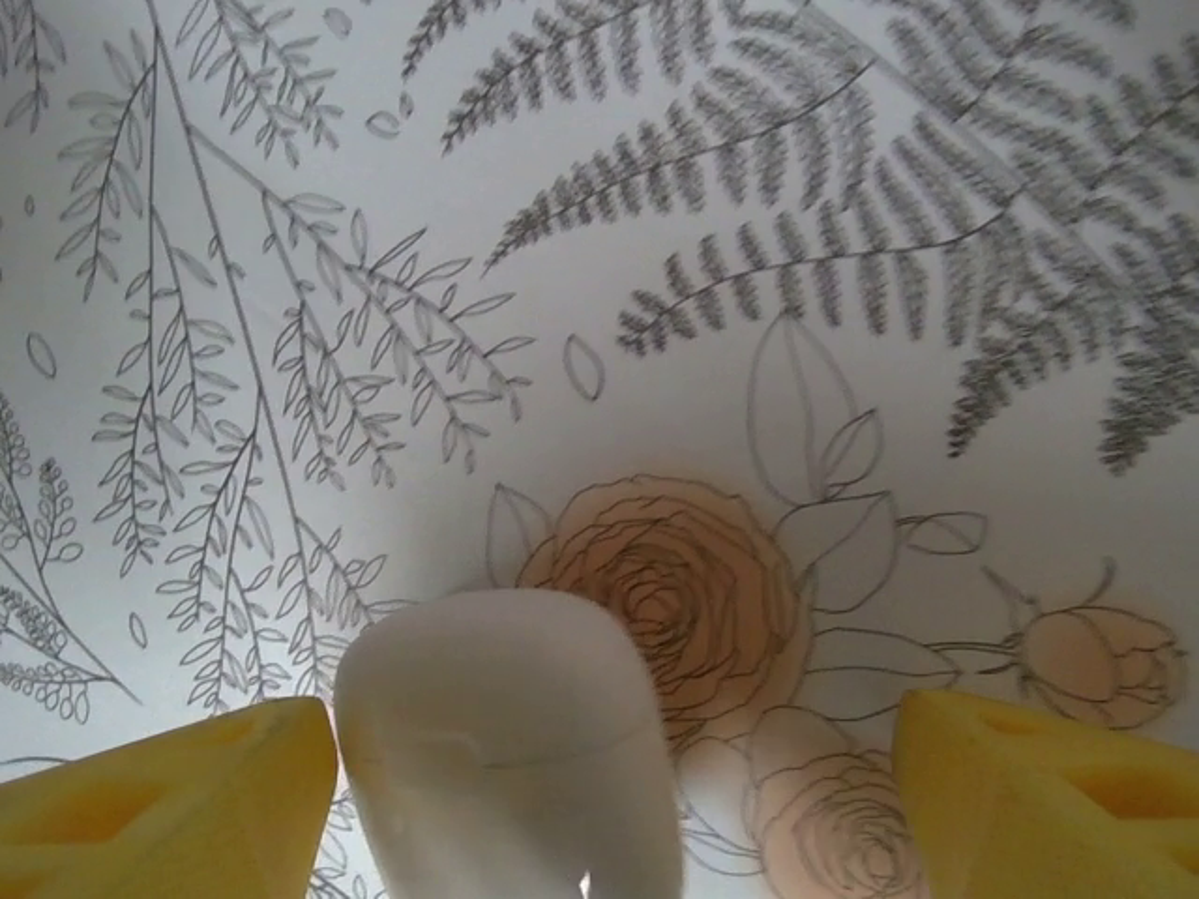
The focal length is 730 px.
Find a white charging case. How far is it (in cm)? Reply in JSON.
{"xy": [506, 738], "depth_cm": 8.5}
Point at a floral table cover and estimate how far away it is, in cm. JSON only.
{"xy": [617, 244], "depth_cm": 10.1}
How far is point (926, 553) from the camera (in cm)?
9.6
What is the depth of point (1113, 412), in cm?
9.1
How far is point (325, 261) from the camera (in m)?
0.109
